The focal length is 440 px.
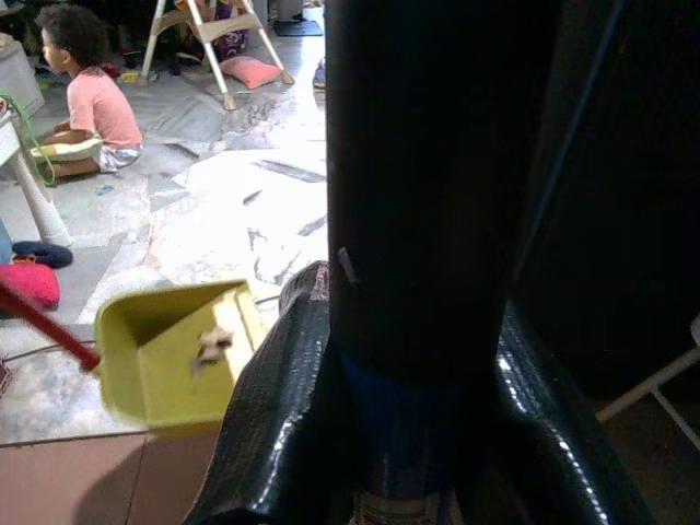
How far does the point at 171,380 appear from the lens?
2.371 ft

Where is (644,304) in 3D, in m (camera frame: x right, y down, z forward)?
(0.529, 0.085, 0.793)

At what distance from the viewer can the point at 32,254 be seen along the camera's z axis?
117.8cm

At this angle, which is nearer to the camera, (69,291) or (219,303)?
(219,303)

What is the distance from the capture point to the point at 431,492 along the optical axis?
0.068m

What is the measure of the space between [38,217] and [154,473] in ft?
2.627

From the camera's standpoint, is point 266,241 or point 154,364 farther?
point 266,241

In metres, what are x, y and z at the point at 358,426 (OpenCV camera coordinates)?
(0.001, 0.024, 0.064)

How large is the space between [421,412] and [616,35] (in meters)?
0.636

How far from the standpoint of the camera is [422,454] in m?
0.064

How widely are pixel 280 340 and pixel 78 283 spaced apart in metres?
1.311

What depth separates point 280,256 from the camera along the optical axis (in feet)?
4.176

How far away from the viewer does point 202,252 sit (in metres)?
1.277

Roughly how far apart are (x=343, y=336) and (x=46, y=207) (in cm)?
142.2

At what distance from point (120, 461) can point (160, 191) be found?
0.933 metres

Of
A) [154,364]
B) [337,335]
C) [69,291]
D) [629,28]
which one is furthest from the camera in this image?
[69,291]

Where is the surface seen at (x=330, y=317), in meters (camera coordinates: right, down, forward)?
(-0.003, 0.009, 0.063)

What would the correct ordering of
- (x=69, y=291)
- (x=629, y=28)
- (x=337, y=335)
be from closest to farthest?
(x=337, y=335), (x=629, y=28), (x=69, y=291)

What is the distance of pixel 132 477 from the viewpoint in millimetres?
814

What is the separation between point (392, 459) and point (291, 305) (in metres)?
0.027

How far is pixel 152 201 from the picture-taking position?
146.6 centimetres

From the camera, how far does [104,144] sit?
5.144 ft

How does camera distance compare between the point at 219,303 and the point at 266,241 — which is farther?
the point at 266,241
